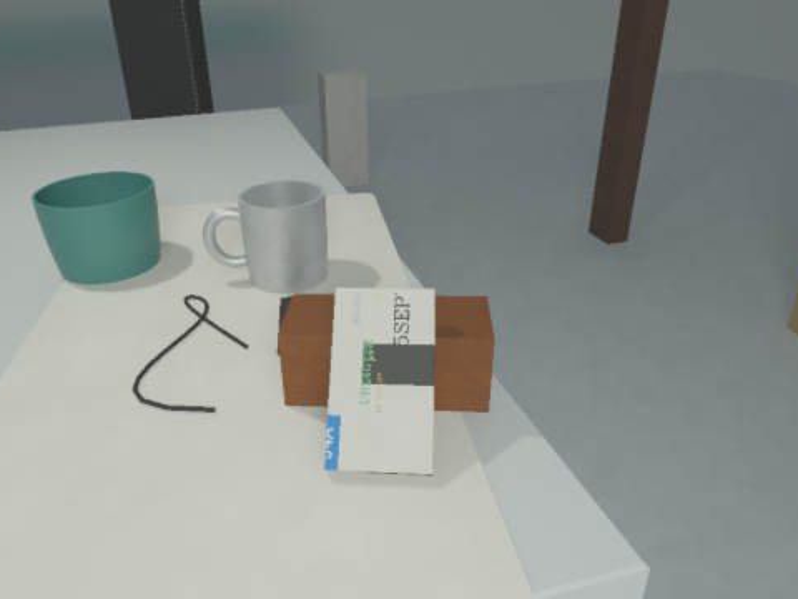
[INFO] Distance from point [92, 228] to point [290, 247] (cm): 16
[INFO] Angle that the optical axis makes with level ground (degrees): 28
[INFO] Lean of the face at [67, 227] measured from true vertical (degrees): 3
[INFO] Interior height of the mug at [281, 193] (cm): 6
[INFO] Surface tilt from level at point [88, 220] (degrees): 88
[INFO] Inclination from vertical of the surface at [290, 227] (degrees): 1
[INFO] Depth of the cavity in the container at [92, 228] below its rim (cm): 7
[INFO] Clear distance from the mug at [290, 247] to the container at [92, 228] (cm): 6
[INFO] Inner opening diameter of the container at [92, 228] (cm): 9
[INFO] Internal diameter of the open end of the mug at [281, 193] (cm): 6
